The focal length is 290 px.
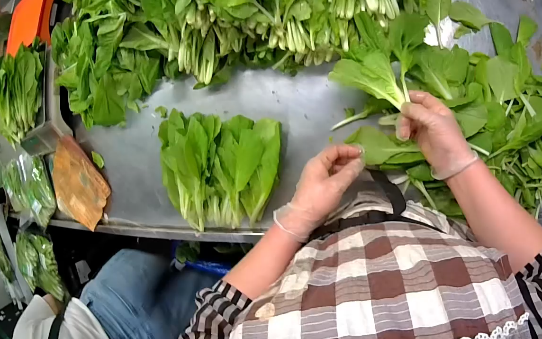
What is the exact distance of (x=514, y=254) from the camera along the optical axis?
263 mm

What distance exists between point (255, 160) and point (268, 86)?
0.481ft

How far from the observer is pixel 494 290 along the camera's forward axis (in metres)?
0.157

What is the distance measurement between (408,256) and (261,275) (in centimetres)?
19.9

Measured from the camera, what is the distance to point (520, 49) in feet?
1.143

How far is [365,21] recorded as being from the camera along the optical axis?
1.280 feet

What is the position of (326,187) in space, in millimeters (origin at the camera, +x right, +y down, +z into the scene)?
(74, 24, 382)

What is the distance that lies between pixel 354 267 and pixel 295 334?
0.284 ft

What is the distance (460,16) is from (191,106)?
55.7 cm

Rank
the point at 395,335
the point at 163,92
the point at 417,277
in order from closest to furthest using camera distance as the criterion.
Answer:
the point at 395,335 → the point at 417,277 → the point at 163,92

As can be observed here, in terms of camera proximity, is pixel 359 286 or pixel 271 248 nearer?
pixel 359 286

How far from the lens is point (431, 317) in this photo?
171 millimetres

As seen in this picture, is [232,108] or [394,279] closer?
[394,279]

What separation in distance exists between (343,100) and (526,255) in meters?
0.388

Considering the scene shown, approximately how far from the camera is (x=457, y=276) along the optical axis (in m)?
0.182

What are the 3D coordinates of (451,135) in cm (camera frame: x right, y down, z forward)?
(23.7, -4.9, 33.2)

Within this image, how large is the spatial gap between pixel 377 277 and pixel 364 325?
48 mm

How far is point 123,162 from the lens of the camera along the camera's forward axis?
0.665 meters

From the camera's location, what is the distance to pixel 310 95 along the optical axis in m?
0.515

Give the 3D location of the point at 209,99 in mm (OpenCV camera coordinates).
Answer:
(-130, -140, 576)

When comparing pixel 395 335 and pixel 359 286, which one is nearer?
pixel 395 335

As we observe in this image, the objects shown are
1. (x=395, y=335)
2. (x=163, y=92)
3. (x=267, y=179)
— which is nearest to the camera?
(x=395, y=335)

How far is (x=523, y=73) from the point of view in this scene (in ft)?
1.152
